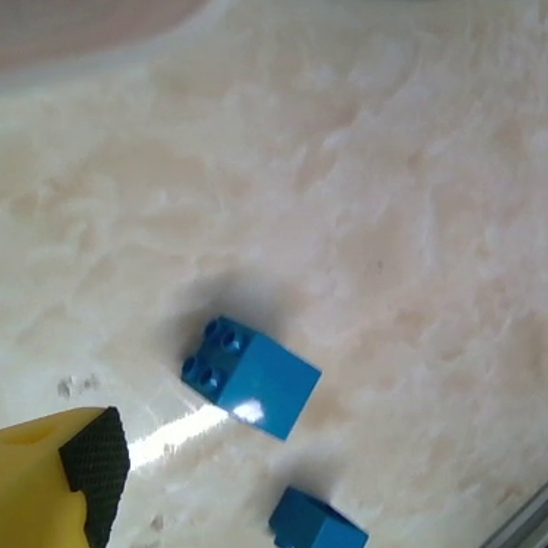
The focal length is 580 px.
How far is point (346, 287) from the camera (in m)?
0.28
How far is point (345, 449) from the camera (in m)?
0.29
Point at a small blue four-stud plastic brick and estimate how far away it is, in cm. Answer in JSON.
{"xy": [242, 369], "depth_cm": 21.6}
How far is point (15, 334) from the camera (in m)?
0.20
